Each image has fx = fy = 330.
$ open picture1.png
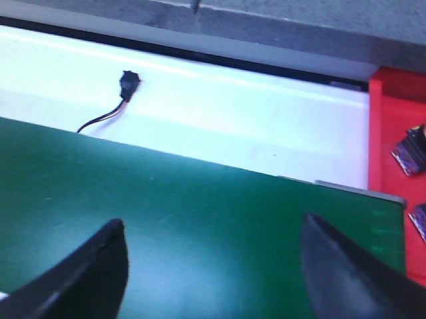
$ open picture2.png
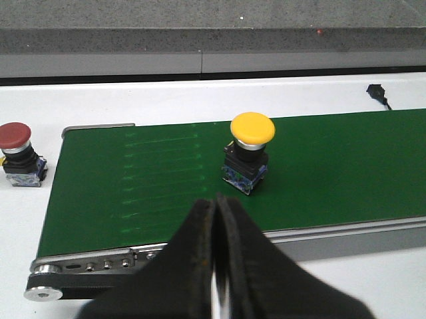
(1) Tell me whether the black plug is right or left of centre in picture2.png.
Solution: right
